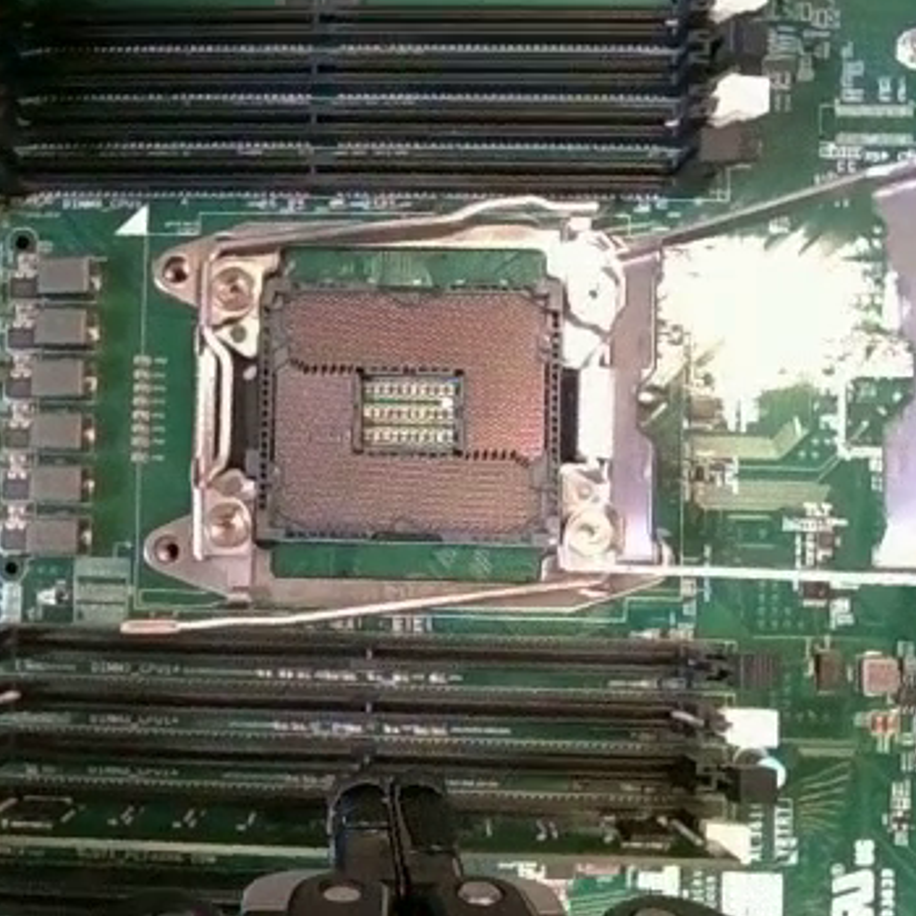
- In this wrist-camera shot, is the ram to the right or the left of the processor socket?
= left
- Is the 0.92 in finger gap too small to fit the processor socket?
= yes
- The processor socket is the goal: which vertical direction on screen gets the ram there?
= up
